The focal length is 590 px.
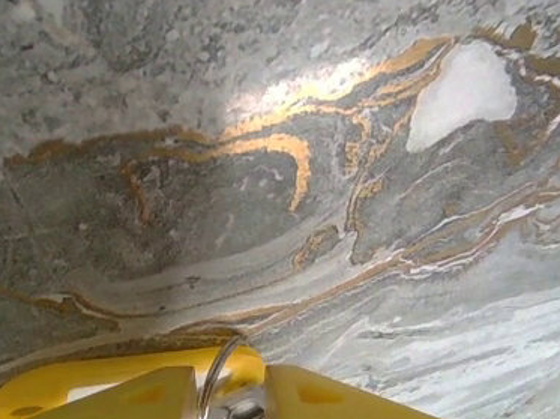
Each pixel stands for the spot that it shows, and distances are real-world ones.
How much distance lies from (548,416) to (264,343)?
135mm

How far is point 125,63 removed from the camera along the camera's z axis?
0.221 ft

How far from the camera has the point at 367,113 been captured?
0.292ft

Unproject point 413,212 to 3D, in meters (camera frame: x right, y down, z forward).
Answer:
(0.024, 0.000, 0.108)

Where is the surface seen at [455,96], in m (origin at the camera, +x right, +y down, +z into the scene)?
(0.028, -0.018, 0.095)

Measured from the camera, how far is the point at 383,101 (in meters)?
0.089

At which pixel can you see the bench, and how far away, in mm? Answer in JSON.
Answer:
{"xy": [183, 44], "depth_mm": 69}

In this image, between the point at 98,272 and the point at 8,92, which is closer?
the point at 8,92

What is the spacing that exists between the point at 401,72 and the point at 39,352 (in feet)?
0.227

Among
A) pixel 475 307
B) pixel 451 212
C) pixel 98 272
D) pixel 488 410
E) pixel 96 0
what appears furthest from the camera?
pixel 488 410

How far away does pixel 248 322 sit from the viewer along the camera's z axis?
106 millimetres

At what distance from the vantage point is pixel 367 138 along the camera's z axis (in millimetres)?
92

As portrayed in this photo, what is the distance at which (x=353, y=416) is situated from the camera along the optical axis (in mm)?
75

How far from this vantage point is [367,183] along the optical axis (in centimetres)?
9.8

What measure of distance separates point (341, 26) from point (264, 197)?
28 mm

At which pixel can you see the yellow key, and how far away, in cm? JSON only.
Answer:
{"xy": [71, 385], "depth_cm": 9.1}

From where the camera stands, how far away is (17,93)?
0.064m

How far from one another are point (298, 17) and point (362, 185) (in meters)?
0.033

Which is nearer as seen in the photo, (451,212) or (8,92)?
(8,92)
